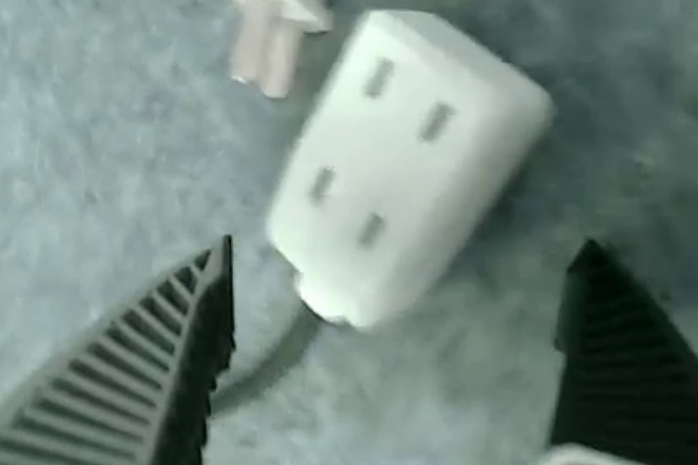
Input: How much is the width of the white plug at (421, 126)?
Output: 0.034m
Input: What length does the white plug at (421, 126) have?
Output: 0.054m
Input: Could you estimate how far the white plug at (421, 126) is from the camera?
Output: 0.116m
